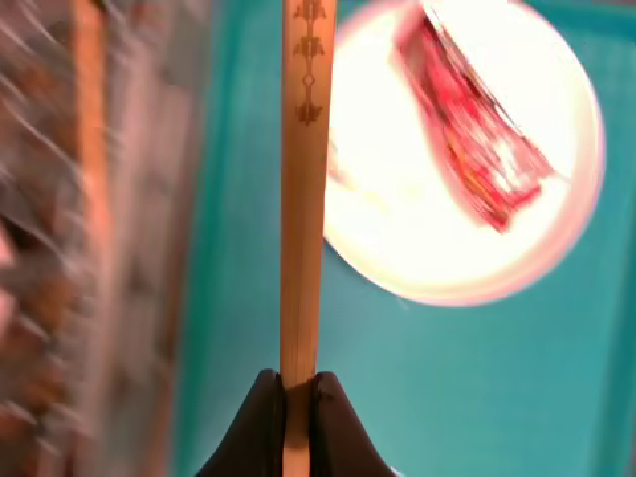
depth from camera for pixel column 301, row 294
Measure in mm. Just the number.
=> 79
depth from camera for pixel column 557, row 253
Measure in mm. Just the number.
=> 275
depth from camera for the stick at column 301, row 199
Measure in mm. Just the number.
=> 72
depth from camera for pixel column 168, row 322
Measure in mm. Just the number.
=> 255
